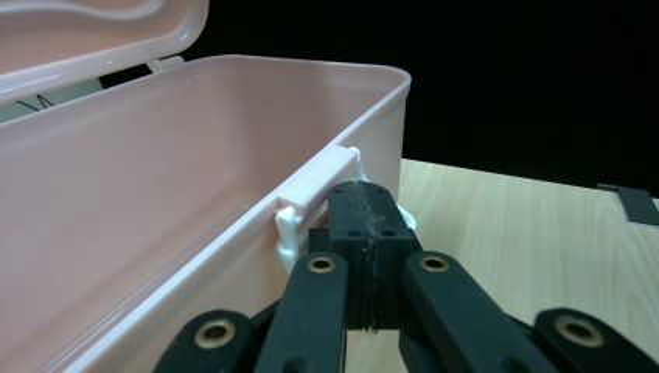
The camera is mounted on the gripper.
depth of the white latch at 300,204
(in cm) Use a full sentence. The distance between the lens and the white latch at 300,204 is 7.9 centimeters.
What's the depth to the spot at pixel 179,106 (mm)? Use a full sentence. The spot at pixel 179,106 has a depth from the camera of 234 millimeters.
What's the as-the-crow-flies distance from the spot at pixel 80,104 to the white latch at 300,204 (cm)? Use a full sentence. A straight line from the spot at pixel 80,104 to the white latch at 300,204 would be 17.0 centimeters long.
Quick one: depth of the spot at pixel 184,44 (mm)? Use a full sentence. Measured from the camera, the spot at pixel 184,44 is 240 millimeters away.
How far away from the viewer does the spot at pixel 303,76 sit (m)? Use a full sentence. The camera sees the spot at pixel 303,76 at a depth of 0.220 meters.
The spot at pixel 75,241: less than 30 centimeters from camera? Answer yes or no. Yes.
